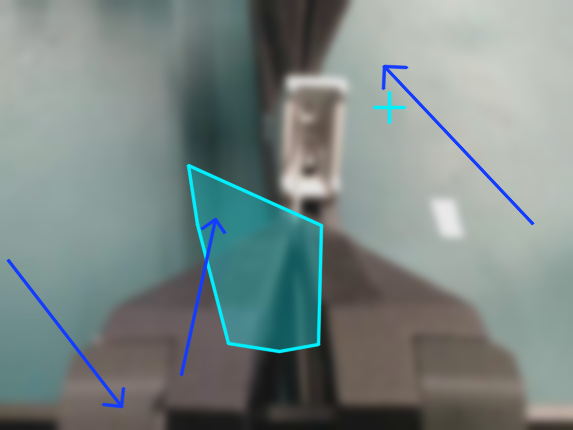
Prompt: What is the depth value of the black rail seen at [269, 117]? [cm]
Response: About 19.3 centimetres.

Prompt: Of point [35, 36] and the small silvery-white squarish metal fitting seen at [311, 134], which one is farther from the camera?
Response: Point [35, 36].

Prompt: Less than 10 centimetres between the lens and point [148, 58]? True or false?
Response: false

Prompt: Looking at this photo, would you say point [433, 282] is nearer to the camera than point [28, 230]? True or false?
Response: true

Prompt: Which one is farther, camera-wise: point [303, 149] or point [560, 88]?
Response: I think point [560, 88].

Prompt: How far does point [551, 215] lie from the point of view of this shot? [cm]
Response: 24.3 centimetres.

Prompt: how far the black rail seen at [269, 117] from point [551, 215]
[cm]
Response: I get 13.4 centimetres.

